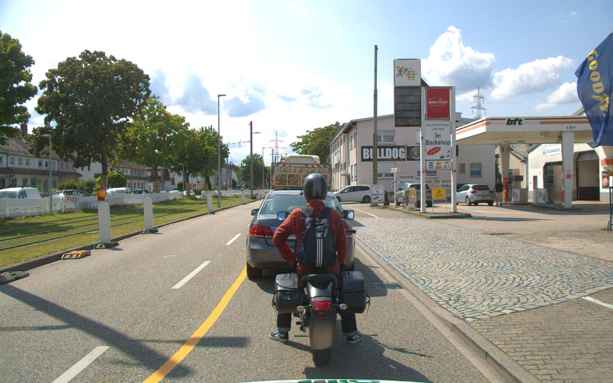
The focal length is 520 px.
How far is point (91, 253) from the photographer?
1277 centimetres

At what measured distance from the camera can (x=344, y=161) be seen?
6342cm

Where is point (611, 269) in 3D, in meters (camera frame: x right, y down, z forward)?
(5.07, 1.30, 8.70)

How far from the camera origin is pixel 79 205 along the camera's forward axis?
35262mm

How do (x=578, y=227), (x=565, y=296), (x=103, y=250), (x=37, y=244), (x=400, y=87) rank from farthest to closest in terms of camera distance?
(x=400, y=87), (x=578, y=227), (x=37, y=244), (x=103, y=250), (x=565, y=296)

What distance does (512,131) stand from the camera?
1135 inches

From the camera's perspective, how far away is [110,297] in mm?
7378

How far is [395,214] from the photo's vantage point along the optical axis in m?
26.1

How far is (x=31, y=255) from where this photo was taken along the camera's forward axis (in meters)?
11.8

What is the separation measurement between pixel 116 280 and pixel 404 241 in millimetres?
7780

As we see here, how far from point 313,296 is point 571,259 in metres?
7.13

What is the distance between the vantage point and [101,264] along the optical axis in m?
11.0

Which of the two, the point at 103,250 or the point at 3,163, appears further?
the point at 3,163

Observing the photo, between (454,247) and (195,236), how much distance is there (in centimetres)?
840

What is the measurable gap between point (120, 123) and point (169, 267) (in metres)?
37.2

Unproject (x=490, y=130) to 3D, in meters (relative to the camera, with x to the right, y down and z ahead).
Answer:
(9.94, -3.08, 28.62)

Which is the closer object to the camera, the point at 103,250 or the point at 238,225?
the point at 103,250

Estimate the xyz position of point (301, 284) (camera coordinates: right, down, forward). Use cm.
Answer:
(-10, 89, 500)

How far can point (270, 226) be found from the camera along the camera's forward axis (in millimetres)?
8020

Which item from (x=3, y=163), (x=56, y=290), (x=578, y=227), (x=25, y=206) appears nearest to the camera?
(x=56, y=290)

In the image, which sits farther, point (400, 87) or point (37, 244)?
point (400, 87)

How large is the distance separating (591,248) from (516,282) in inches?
189

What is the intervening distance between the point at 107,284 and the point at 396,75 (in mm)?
19823
